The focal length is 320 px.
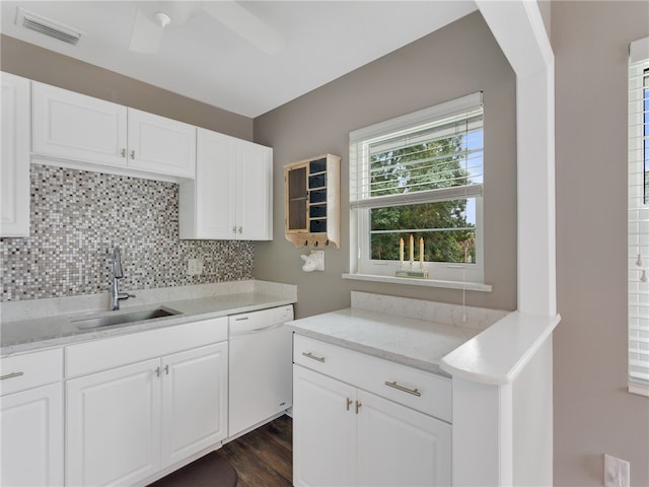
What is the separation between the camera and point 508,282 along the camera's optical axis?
1564 mm

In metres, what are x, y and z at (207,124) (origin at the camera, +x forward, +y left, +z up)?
(2.74, 1.00, 1.02)

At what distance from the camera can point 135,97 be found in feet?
7.62

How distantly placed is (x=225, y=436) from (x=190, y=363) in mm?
584

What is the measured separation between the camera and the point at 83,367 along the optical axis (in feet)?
5.18

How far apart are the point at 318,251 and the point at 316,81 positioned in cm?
126

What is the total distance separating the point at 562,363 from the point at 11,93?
2939 millimetres

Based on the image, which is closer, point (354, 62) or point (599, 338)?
point (599, 338)

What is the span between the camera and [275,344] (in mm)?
2420

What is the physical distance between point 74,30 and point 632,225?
291 centimetres

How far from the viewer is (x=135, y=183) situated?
91.1 inches

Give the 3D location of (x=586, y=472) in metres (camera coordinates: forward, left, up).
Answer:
(1.38, -1.12, -0.98)

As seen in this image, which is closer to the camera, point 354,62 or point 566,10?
point 566,10

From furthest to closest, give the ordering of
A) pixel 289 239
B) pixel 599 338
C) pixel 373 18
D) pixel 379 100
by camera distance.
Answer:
pixel 289 239 > pixel 379 100 > pixel 373 18 > pixel 599 338

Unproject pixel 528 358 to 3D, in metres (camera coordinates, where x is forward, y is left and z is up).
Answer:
(0.96, -0.61, -0.34)

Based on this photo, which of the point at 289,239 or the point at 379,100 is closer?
the point at 379,100

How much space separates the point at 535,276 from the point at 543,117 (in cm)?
70

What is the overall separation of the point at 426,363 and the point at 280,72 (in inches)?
81.7

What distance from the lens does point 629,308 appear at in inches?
51.3

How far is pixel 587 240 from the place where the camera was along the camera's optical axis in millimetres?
1379

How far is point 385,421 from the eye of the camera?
131cm

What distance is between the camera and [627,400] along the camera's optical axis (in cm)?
129

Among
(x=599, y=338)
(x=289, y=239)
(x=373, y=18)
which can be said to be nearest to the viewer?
(x=599, y=338)
